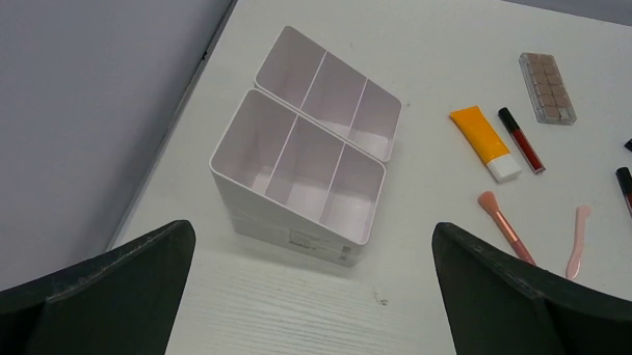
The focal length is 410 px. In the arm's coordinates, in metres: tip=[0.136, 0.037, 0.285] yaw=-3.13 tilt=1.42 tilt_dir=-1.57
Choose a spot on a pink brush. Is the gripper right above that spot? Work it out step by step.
Pink brush: pixel (504, 227)
Where the gripper would land: (301, 348)
Offset right in the image ≈ 0.229 m
Offset up in the image ≈ 0.131 m
Image right, in the arm's axes = (cos(yaw), sin(yaw)) = (cos(-3.13), sin(-3.13)) = (-1.000, -0.012)
Image up, in the arm's axes = (-sin(yaw), cos(yaw)) = (0.012, -1.000)
Move = offset right × image right + offset up × image up = 0.229 × (-1.000, -0.012) + 0.131 × (0.012, -1.000) = (-0.227, -0.134) m
New position = tip + move = (0.136, 0.037) + (-0.227, -0.134) = (-0.091, -0.097) m
Length of the move = √((-0.227)² + (-0.134)²) = 0.264 m
Lined up (within 0.02 m)? 0.264 ≥ 0.02, so no
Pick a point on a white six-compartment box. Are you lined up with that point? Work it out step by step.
White six-compartment box: pixel (309, 160)
Where the gripper would land: (301, 348)
Offset right in the image ≈ 0.001 m
Offset up in the image ≈ 0.186 m
Image right, in the arm's axes = (cos(yaw), sin(yaw)) = (cos(-3.13), sin(-3.13)) = (-1.000, -0.012)
Image up, in the arm's axes = (-sin(yaw), cos(yaw)) = (0.012, -1.000)
Move = offset right × image right + offset up × image up = 0.001 × (-1.000, -0.012) + 0.186 × (0.012, -1.000) = (0.001, -0.186) m
New position = tip + move = (0.136, 0.037) + (0.001, -0.186) = (0.137, -0.149) m
Length of the move = √(0.001² + (-0.186)²) = 0.186 m
Lined up (within 0.02 m)? 0.186 ≥ 0.02, so no
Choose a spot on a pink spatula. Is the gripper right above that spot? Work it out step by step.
Pink spatula: pixel (579, 241)
Where the gripper would land: (301, 348)
Offset right in the image ≈ 0.319 m
Offset up in the image ≈ 0.119 m
Image right, in the arm's axes = (cos(yaw), sin(yaw)) = (cos(-3.13), sin(-3.13)) = (-1.000, -0.012)
Image up, in the arm's axes = (-sin(yaw), cos(yaw)) = (0.012, -1.000)
Move = offset right × image right + offset up × image up = 0.319 × (-1.000, -0.012) + 0.119 × (0.012, -1.000) = (-0.318, -0.123) m
New position = tip + move = (0.136, 0.037) + (-0.318, -0.123) = (-0.182, -0.086) m
Length of the move = √((-0.318)² + (-0.123)²) = 0.341 m
Lined up (within 0.02 m)? 0.341 ≥ 0.02, so no
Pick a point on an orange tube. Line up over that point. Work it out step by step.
Orange tube: pixel (483, 141)
Where the gripper would land: (301, 348)
Offset right in the image ≈ 0.222 m
Offset up in the image ≈ 0.246 m
Image right, in the arm's axes = (cos(yaw), sin(yaw)) = (cos(-3.13), sin(-3.13)) = (-1.000, -0.012)
Image up, in the arm's axes = (-sin(yaw), cos(yaw)) = (0.012, -1.000)
Move = offset right × image right + offset up × image up = 0.222 × (-1.000, -0.012) + 0.246 × (0.012, -1.000) = (-0.219, -0.249) m
New position = tip + move = (0.136, 0.037) + (-0.219, -0.249) = (-0.083, -0.212) m
Length of the move = √((-0.219)² + (-0.249)²) = 0.332 m
Already lined up (within 0.02 m)? 0.332 ≥ 0.02, so no
